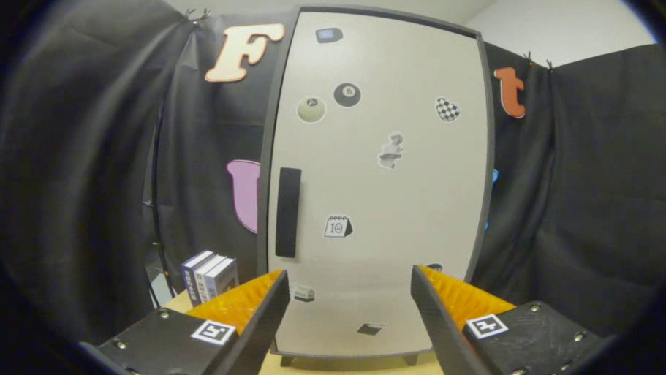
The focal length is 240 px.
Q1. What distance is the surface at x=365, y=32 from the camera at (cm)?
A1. 34.7 cm.

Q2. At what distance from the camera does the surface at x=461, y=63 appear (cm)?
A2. 34.8 cm.

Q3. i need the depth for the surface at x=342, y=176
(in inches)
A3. 14.9 in.

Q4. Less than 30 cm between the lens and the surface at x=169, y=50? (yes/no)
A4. No.

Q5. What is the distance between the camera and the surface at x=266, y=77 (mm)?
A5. 783 mm.

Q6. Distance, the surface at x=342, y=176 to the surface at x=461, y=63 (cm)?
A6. 33.5 cm.

